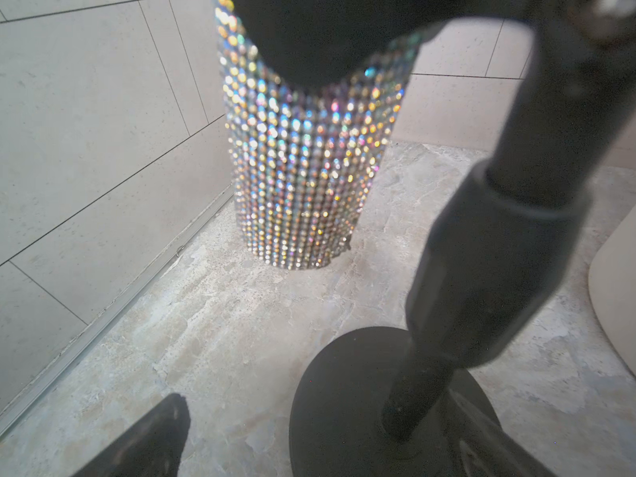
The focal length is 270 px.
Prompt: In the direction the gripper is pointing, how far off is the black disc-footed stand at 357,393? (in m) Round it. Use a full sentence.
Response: Counting only the direction the gripper points, the black disc-footed stand at 357,393 is ahead of the jaw tips by 0.04 meters.

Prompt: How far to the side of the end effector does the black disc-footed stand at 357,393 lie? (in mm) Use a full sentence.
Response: With respect to the gripper tips, the lateral displacement of the black disc-footed stand at 357,393 is 24 millimeters right.

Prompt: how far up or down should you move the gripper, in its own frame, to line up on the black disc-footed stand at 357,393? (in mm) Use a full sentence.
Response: The up/down offset of the black disc-footed stand at 357,393 from the tool axis, in the gripper frame, is 47 millimeters down.

